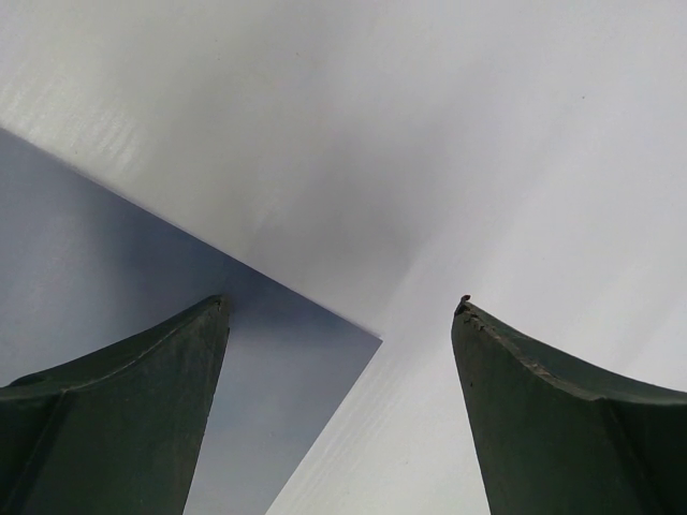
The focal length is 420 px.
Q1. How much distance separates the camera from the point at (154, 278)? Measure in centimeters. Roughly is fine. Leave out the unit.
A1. 14

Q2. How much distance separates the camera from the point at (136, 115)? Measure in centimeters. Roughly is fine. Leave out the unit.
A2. 12

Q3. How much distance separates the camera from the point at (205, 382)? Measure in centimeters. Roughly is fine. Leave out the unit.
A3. 13

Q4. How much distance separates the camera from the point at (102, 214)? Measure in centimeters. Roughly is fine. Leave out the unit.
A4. 13

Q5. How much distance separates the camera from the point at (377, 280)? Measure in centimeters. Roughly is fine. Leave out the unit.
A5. 17

